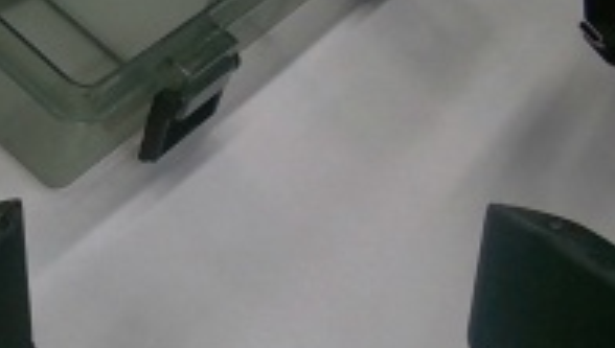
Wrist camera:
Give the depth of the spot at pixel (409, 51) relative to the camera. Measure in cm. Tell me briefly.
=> Around 25.4 cm.
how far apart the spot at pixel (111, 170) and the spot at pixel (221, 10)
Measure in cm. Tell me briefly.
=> My estimate is 4.9 cm.
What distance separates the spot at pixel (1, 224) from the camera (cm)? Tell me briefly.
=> Roughly 8.6 cm from the viewpoint.
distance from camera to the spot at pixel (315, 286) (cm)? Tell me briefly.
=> It's about 18.0 cm away.
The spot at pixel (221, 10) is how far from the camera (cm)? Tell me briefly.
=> The spot at pixel (221, 10) sits about 16.3 cm away.
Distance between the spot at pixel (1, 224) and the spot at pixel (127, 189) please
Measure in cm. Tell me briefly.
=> 8.5 cm
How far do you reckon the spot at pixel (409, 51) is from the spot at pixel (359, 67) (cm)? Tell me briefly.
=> I get 2.6 cm.
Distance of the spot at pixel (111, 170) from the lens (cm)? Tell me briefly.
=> About 17.2 cm from the camera.
